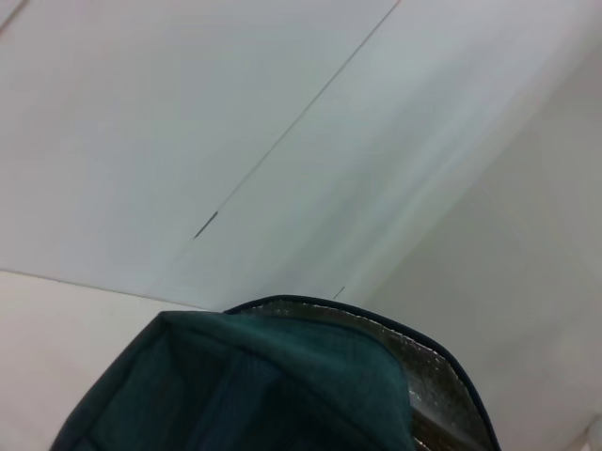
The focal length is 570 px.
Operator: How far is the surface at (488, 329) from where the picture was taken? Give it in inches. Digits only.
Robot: 66.8
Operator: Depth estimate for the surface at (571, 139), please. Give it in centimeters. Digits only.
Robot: 171.9
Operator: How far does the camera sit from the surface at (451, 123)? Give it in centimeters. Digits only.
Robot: 116.8
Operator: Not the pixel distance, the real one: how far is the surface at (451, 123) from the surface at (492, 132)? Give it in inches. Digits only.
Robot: 14.3
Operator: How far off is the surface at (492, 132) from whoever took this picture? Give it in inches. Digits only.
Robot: 58.1
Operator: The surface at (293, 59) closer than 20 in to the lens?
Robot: No
